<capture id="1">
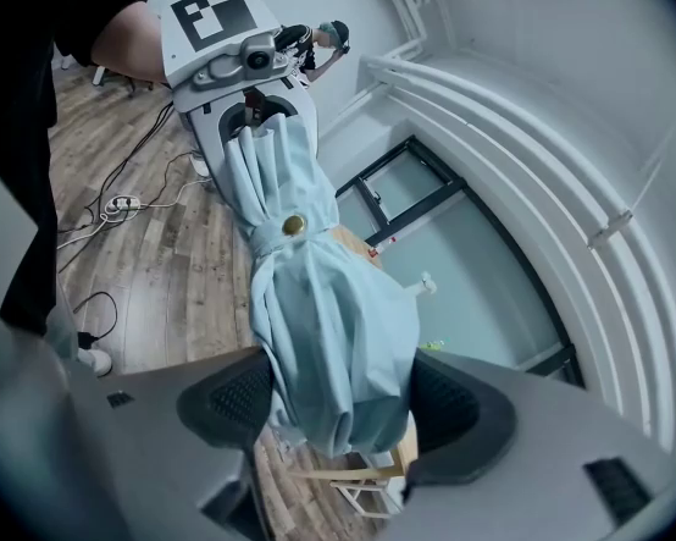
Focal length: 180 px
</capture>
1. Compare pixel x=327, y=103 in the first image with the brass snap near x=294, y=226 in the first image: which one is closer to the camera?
the brass snap near x=294, y=226 in the first image
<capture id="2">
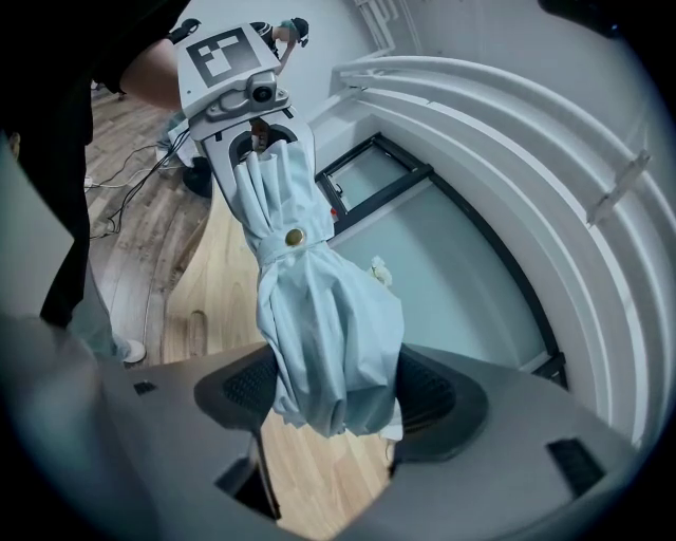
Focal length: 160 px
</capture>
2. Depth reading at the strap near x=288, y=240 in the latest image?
0.10 m
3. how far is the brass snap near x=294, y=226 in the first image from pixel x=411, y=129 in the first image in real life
2.50 m
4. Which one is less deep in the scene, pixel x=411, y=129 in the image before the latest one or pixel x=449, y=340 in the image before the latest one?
pixel x=449, y=340 in the image before the latest one
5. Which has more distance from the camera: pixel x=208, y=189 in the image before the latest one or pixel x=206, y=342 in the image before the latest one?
pixel x=208, y=189 in the image before the latest one
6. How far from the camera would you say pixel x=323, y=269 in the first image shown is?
0.10 m
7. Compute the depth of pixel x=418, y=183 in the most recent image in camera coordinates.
1.24 m
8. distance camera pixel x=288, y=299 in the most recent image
0.09 m
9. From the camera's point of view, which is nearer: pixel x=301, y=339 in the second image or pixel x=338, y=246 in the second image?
pixel x=301, y=339 in the second image
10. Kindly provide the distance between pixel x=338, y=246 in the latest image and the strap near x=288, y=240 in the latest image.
1.42 m
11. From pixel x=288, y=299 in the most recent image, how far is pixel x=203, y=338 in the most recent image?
0.31 m
